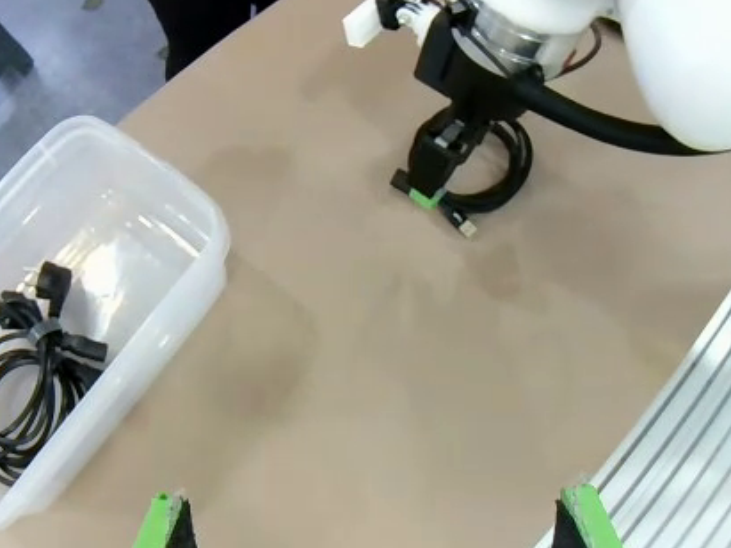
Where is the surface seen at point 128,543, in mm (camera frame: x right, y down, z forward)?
(-210, 232, 505)

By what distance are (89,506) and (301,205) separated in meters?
0.346

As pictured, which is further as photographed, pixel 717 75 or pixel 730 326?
pixel 730 326

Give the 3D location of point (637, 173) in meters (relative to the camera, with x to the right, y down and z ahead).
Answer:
(0.289, -0.112, 0.644)

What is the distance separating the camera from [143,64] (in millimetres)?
1818

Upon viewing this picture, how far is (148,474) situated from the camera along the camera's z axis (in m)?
0.528

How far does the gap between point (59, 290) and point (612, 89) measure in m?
0.620

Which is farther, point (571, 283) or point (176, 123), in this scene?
point (176, 123)

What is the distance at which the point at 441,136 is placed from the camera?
1.625 ft

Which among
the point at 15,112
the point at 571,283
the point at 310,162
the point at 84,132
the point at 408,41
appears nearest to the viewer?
the point at 84,132

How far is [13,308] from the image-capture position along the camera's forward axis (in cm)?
52.8

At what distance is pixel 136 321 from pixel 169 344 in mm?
61

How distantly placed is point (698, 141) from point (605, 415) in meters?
0.302

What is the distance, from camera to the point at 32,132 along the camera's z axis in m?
1.743

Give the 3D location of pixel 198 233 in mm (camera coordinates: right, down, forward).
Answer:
(-149, -37, 564)

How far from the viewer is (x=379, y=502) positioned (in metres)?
0.522

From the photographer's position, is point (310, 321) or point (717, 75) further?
point (310, 321)

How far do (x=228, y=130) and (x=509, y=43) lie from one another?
0.351m

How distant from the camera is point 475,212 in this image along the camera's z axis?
0.618 metres

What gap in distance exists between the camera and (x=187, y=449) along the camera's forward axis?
53.8 cm

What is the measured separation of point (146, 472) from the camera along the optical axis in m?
0.529

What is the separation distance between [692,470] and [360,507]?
1.381 feet

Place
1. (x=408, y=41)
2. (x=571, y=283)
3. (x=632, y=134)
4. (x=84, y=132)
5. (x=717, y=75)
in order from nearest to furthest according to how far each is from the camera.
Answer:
(x=717, y=75) → (x=632, y=134) → (x=84, y=132) → (x=571, y=283) → (x=408, y=41)
